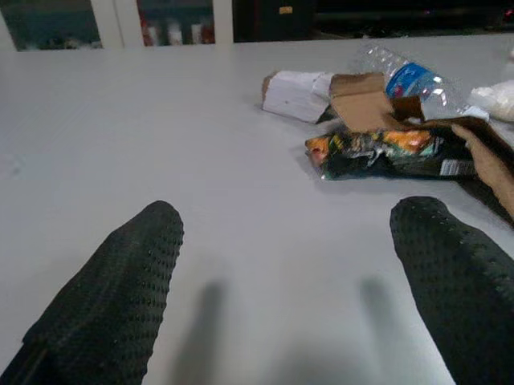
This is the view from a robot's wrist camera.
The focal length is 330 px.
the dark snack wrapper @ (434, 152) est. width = 3.3 cm
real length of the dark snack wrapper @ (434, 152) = 11.4 cm
